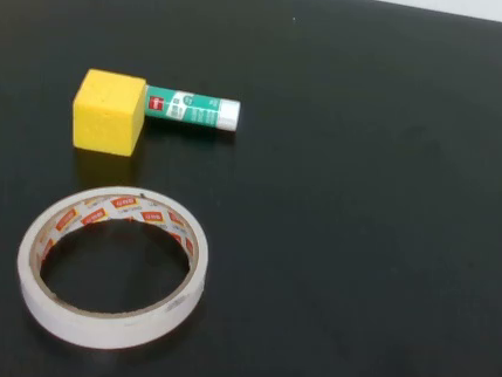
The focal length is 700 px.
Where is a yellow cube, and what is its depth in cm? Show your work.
Location: (110, 98)
Edges: (100, 150), (116, 73)
Apparent size = √((116 - 100)² + (150 - 73)²) = 79 px
Physical size ≈ 5.0 cm
Distance from the camera = focal length · physical size / apparent size = 700 · 5.0 / 79 = 44.3 cm
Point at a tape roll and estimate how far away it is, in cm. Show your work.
Location: (81, 327)
Edges: (18, 268), (206, 268)
Apparent size = 206 - 18 = 188 px
Physical size ≈ 9.1 cm
Distance from the camera = focal length · physical size / apparent size = 700 · 9.1 / 188 = 33.9 cm
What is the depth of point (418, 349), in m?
0.39
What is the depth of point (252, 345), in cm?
37.2
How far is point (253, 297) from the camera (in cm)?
39.4
